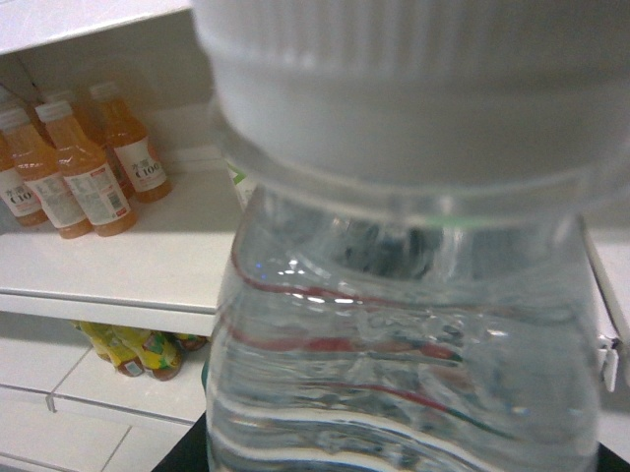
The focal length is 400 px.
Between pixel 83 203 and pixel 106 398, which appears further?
pixel 106 398

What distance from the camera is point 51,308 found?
508 mm

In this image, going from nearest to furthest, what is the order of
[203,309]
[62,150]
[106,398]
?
[203,309], [62,150], [106,398]

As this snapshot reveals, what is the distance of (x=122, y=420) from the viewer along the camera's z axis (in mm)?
720

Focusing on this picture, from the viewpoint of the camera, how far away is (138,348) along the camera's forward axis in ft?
2.224

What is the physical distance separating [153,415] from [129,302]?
13.24 inches

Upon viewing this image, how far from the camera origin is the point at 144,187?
0.661 m

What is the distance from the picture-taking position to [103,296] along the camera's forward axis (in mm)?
477

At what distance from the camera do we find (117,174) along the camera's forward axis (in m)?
0.660

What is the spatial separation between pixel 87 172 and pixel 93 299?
0.616ft

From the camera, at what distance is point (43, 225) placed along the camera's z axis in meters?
0.687

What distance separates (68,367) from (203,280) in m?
0.581

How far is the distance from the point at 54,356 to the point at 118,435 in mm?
248

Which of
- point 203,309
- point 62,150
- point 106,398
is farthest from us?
point 106,398

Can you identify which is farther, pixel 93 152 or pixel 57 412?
pixel 57 412

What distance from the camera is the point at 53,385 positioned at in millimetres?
789

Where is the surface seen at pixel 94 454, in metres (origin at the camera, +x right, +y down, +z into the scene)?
(-0.436, 0.403, 0.743)

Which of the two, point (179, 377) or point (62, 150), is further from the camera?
point (179, 377)

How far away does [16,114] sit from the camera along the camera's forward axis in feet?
1.779

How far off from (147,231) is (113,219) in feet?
0.177

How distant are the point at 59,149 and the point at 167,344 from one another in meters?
0.374

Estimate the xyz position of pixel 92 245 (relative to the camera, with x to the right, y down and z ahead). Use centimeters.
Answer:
(-35.0, 0.1, 59.2)

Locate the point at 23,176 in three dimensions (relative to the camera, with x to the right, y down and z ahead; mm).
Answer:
(-438, -100, 569)
